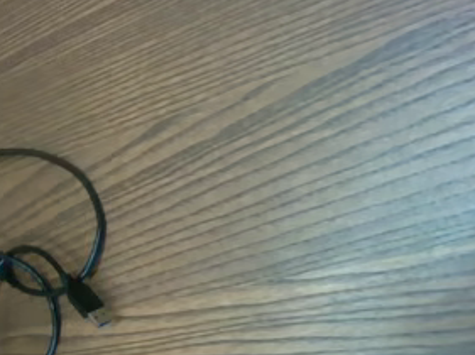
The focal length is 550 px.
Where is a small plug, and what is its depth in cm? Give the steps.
Pixel: (81, 296)
Edges: (68, 283), (108, 324)
Size in pixels = sqrt((108 - 68)^2 + (324 - 283)^2) = 57 px
Physical size: about 4.3 cm
Depth = focal length * physical size / size in pixels = 550 * 4.3 / 57 = 41.5 cm
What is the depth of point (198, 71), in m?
0.359
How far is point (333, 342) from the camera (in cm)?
32.5
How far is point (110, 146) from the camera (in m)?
0.390
